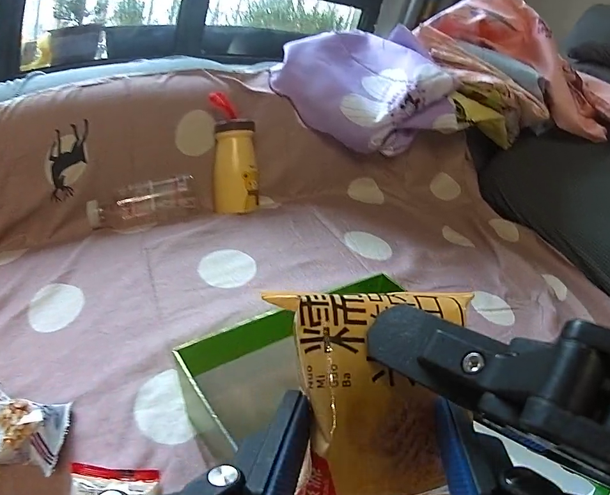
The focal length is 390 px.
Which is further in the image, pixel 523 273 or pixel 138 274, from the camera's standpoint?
pixel 523 273

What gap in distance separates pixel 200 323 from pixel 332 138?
0.407 metres

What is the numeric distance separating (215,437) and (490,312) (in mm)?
398

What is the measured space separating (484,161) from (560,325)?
49.6 centimetres

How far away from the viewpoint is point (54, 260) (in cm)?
43.2

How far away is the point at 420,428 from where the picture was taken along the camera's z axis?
103mm

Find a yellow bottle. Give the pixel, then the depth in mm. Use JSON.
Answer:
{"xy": [236, 168], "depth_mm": 580}

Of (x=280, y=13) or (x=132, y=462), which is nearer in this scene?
(x=132, y=462)

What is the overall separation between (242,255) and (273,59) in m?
1.086

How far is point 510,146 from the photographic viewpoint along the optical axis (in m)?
0.813

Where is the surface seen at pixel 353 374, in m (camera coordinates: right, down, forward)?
(0.013, 0.036, 0.106)

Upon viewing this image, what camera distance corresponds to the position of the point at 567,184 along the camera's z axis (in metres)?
0.684

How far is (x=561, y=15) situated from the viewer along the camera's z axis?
933 millimetres

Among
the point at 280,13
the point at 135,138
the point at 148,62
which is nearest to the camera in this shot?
the point at 135,138

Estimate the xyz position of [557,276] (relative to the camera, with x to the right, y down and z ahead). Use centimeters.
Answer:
(45.7, 4.2, 61.0)

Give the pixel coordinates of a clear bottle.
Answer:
[141, 202]

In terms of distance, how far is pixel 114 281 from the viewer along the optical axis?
41.8 centimetres

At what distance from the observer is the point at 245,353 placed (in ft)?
0.994

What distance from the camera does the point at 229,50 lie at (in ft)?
4.095

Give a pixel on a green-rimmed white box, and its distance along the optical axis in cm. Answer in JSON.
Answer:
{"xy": [224, 347], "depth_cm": 28.5}
